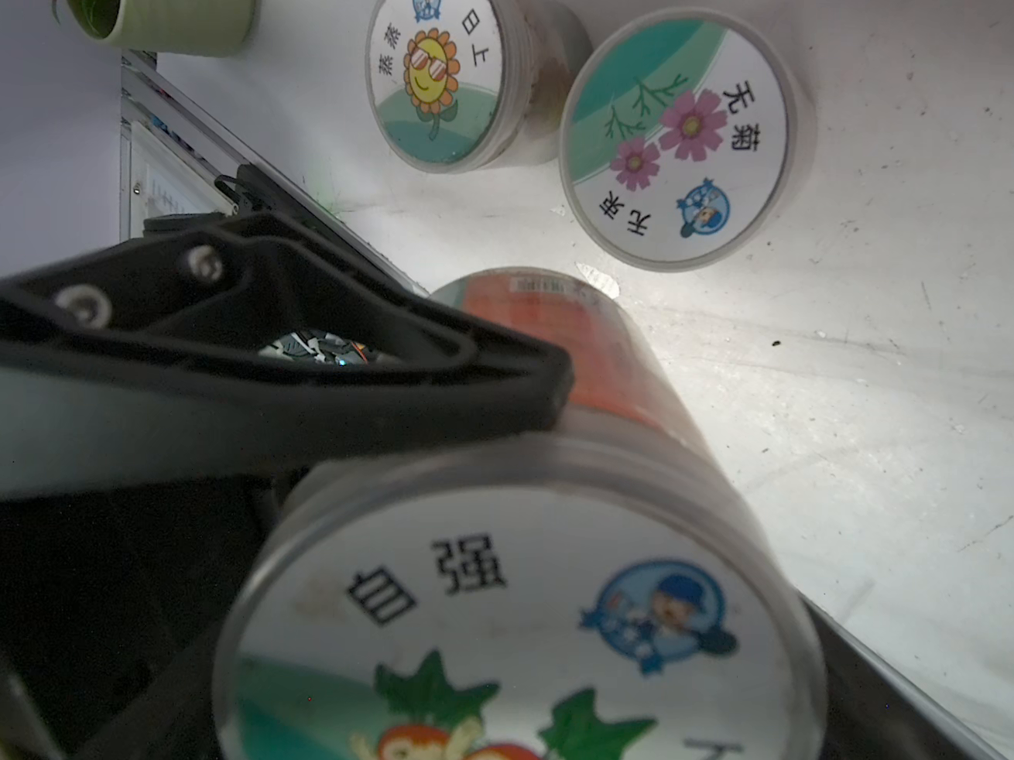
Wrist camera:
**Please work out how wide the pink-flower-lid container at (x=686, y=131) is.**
3.2 in

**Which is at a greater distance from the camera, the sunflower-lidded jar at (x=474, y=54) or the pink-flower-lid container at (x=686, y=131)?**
The sunflower-lidded jar

